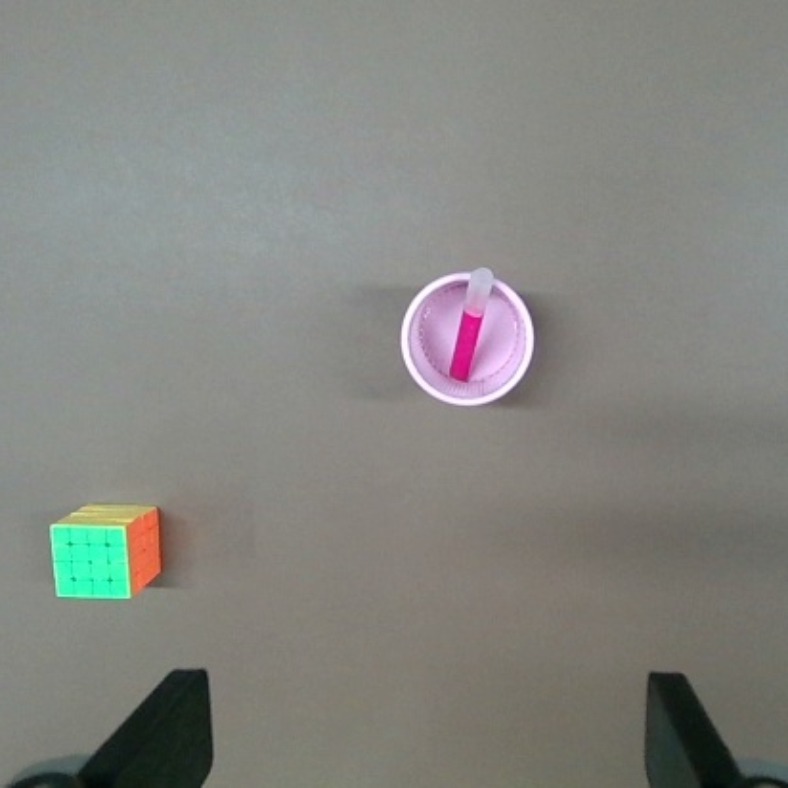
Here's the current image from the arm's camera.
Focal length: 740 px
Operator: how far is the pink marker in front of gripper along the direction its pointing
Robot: The approach-axis offset between the TCP and the pink marker is 33.7 centimetres.
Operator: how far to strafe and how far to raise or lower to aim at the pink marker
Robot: The planar move that aligns the end effector with the pink marker is 1.3 centimetres right and 13.6 centimetres up.
